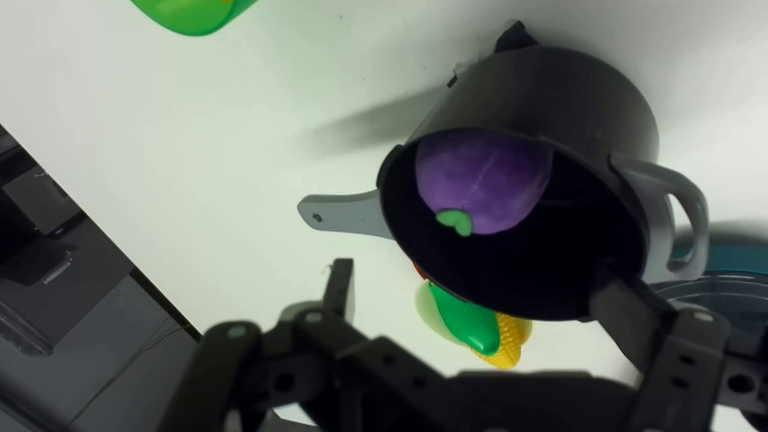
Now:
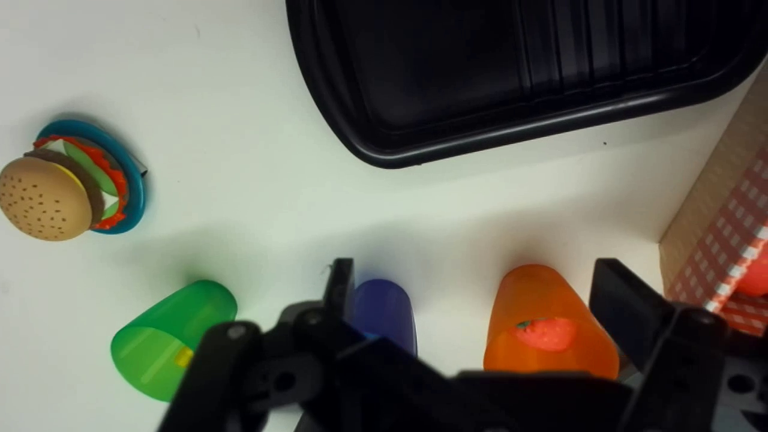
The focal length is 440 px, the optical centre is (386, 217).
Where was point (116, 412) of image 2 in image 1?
[205, 167]
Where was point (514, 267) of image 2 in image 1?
out of view
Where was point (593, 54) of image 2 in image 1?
out of view
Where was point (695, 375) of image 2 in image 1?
on the gripper
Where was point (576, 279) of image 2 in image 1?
out of view
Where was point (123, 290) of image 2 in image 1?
out of view
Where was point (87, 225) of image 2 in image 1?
out of view
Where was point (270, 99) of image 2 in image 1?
out of view
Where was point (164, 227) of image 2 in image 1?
out of view
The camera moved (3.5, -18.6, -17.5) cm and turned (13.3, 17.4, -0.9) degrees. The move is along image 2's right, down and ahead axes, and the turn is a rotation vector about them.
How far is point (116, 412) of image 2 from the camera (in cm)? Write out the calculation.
In image 1: (205, 167)
Lens distortion: small
Without the rotation = (205, 167) rotated by (-13.3, -17.4, 0.9) degrees = (20, 266)
Parallax in y = 266 - 412 = -146 px
Pixels from centre = 266 - 217 = 49 px
Depth = (focal length * move down - pixels from centre * move ahead) / parallax = (440 * (-18.6) - 49 * (-17.5)) / (-146) = (-8184 - (-857.5)) / (-146) = -7326.5 / (-146) = 50.2 cm
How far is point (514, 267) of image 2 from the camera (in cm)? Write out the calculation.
In image 1: out of view, so can't triangulate
Depth by eye: about 33.7 cm
